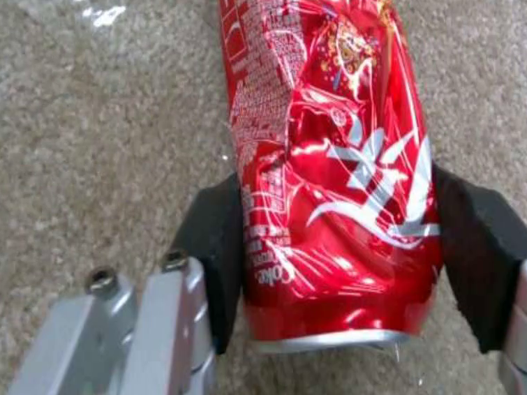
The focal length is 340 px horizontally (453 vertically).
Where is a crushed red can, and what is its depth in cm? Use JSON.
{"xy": [331, 146], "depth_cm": 10.6}
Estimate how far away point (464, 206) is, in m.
0.102
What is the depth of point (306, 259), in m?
0.099
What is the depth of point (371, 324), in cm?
9.9
